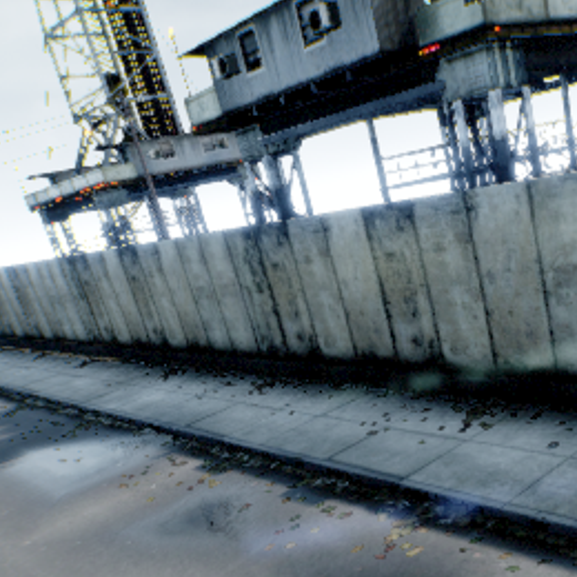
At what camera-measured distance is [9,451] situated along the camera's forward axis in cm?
1748

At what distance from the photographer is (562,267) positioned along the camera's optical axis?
9.82 m

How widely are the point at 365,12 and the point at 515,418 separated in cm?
1014

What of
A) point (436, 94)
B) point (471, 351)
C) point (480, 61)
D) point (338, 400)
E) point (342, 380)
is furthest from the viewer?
point (436, 94)

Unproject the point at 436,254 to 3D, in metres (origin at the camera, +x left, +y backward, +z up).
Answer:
(-2.47, -11.83, 0.54)

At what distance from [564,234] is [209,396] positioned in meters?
9.77

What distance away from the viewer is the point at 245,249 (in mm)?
16652

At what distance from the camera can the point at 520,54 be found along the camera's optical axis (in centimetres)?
1679

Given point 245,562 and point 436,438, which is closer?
point 245,562

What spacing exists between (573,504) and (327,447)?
487 cm

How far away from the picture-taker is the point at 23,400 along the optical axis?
76.1 feet

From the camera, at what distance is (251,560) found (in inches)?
345

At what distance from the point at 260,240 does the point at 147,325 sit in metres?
7.47

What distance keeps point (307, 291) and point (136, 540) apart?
6477mm

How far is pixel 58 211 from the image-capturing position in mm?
52635

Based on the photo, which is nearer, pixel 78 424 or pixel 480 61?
pixel 480 61

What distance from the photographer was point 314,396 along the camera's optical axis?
14699 millimetres

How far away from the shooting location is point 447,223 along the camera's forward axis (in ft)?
37.6

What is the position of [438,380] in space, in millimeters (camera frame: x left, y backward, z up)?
(-2706, -12525, -1652)

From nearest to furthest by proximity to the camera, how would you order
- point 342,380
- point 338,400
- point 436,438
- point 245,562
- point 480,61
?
point 245,562 → point 436,438 → point 338,400 → point 342,380 → point 480,61

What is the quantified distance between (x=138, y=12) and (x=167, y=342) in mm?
34390

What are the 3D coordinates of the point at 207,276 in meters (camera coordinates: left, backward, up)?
(1.80, -18.43, 0.15)

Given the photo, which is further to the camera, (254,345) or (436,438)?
(254,345)
